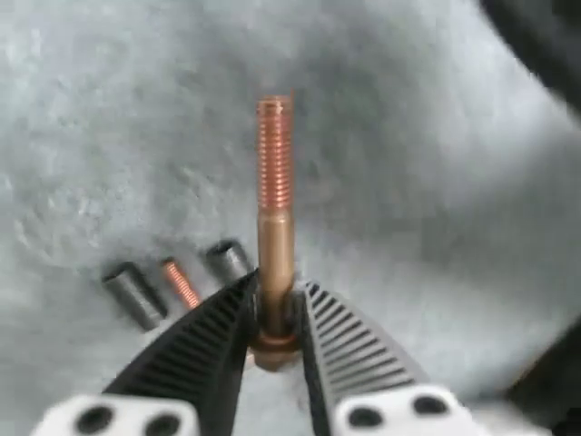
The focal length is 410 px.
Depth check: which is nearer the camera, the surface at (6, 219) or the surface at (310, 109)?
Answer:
The surface at (310, 109)
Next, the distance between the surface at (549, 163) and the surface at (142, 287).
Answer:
20.0cm
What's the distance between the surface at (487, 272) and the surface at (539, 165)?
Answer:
5.8cm
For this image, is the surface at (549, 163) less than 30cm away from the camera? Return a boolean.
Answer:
True
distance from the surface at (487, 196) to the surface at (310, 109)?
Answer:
9.2cm
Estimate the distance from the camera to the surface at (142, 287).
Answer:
20.6cm
